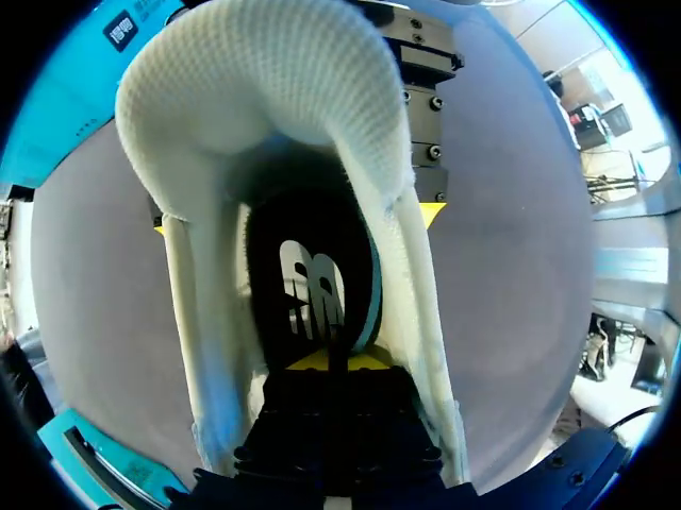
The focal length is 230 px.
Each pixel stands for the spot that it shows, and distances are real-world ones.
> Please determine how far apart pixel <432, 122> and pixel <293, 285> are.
9.2cm.
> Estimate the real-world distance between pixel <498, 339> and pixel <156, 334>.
27.6cm.
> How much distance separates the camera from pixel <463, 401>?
14.8cm.
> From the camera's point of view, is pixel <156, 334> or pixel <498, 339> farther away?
Pixel <498, 339>.
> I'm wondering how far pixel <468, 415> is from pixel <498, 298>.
11.9cm.
